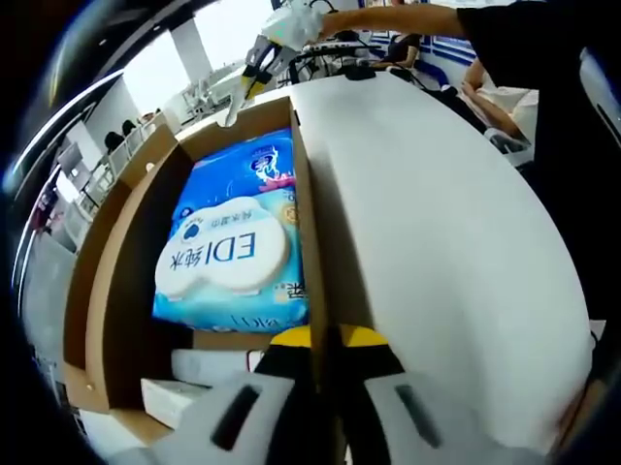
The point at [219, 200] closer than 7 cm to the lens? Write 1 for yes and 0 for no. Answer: 0
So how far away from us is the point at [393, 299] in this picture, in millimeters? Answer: Approximately 144 mm
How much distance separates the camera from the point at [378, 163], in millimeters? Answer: Approximately 231 mm
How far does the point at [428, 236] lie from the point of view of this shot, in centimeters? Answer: Approximately 16.7 cm
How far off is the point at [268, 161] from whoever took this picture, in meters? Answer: Approximately 0.163 m
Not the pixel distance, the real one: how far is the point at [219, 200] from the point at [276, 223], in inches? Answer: Approximately 2.7 in
